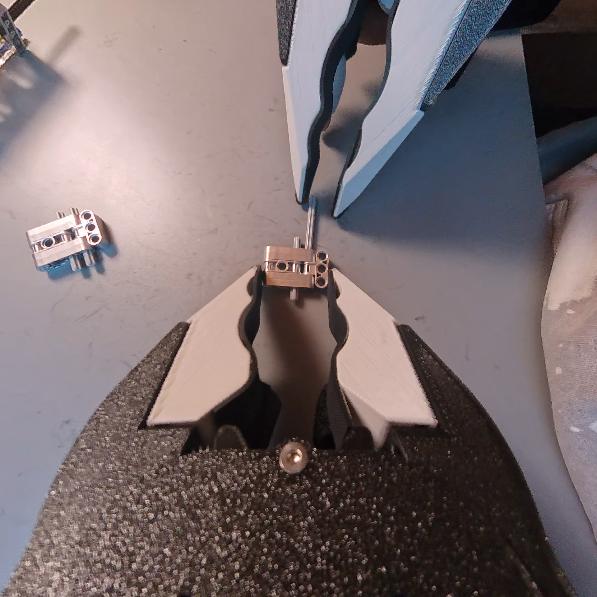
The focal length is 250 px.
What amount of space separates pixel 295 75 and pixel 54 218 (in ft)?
0.538

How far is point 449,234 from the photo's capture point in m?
0.164

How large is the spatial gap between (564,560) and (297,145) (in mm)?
258

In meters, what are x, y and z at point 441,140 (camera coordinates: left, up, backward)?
(-0.102, 0.113, -0.179)

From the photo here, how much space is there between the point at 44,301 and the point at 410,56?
8.72 inches

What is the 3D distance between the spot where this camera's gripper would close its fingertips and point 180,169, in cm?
10.6

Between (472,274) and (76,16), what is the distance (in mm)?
339

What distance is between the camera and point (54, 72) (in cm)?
17.6

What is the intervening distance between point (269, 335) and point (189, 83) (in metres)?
0.189

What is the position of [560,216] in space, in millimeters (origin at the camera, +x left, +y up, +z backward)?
(-173, 54, -166)

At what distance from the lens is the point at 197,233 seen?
157 millimetres

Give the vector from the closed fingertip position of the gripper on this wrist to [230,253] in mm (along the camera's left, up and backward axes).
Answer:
(42, 13, -3)

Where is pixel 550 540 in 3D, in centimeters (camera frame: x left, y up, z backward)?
(-13.1, -12.6, -13.0)

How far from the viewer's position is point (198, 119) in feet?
0.571

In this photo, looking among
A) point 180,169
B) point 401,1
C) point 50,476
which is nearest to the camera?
point 401,1

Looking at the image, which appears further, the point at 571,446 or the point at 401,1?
the point at 571,446

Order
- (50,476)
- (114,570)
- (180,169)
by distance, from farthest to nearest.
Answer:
(180,169) → (50,476) → (114,570)

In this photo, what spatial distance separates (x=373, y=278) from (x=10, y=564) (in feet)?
0.763

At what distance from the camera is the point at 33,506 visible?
12.4 cm

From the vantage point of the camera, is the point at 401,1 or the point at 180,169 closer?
the point at 401,1

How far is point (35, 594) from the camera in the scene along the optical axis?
38 millimetres

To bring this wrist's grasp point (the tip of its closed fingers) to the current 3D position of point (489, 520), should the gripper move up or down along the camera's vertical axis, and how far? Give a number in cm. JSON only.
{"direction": "down", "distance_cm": 5.6}

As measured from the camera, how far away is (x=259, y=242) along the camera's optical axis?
0.519 feet

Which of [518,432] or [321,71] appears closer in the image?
[321,71]

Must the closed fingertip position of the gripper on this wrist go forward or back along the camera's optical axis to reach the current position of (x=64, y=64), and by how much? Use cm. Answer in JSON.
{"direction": "forward", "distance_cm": 2.5}

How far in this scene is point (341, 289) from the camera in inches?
4.59

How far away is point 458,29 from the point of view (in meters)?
0.095
